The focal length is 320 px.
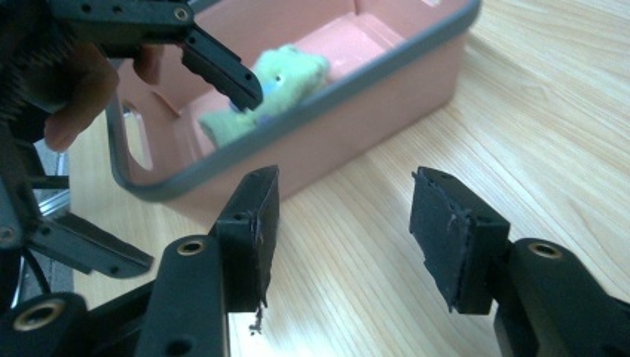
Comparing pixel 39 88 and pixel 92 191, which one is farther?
pixel 92 191

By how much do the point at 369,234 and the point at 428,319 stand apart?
0.214ft

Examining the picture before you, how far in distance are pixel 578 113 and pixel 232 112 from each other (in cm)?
26.1

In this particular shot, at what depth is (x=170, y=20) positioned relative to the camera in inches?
5.32

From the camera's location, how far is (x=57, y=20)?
12.2 cm

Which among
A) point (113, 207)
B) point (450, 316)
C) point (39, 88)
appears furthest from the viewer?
point (113, 207)

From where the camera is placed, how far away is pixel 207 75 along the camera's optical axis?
0.497 feet

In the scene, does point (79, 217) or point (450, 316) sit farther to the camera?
point (450, 316)

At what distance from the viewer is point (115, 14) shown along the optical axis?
128 millimetres

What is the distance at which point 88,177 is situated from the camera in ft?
1.124

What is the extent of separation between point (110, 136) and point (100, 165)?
156mm

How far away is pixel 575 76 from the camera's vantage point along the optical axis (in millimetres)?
250

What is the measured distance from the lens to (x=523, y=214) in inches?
8.19

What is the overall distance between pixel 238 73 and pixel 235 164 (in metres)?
0.065

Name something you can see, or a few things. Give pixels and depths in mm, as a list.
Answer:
- pale green glove (278, 88): 256 mm

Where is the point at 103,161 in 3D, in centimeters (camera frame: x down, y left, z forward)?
(-2.0, 22.9, 34.9)

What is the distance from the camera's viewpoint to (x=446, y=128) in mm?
257

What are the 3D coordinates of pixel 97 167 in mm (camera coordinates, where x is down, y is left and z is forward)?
(-13, 235, 347)
